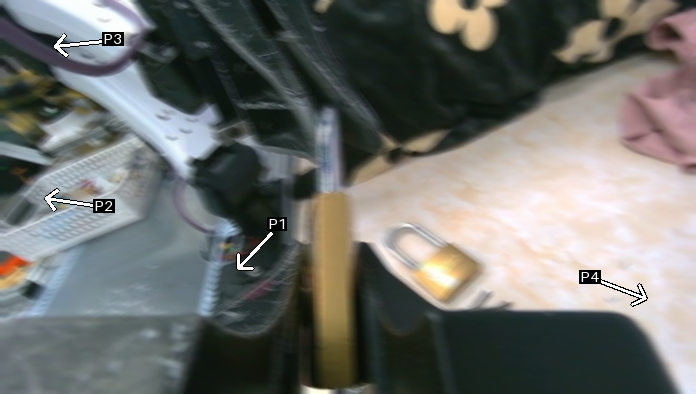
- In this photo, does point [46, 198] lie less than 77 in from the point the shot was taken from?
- Yes
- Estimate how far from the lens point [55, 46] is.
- Roughly 14.8 in
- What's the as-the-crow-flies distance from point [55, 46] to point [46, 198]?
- Roughly 23.3 in
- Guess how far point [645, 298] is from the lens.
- Roughly 11.8 in
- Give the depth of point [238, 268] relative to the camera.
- Roughly 19.3 in
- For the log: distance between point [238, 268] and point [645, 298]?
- Roughly 17.7 in
